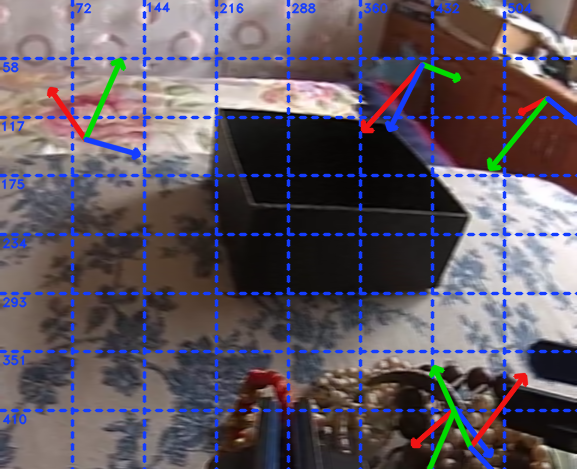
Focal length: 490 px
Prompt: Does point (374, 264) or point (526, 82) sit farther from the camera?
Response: Point (526, 82).

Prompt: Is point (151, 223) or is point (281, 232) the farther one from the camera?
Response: Point (151, 223).

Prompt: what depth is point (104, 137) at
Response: 102 cm.

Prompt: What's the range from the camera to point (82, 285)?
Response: 24 cm.

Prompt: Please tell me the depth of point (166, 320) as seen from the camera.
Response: 23 cm.

